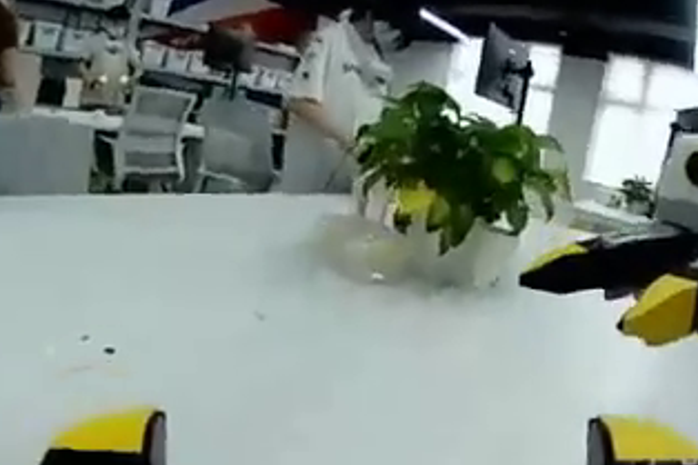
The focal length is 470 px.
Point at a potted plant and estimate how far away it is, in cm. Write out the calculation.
Location: (465, 181)
Endpoints: (390, 104), (518, 233)
Size in pixels = sqrt((518 - 390)**2 + (233 - 104)**2) = 182 px
Actual size ~ 31.3 cm
Depth = focal length * actual size / size in pixels = 470 * 31.3 / 182 = 80.8 cm
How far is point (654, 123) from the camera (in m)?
4.621
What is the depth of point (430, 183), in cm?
74.3
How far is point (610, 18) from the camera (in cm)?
431.5
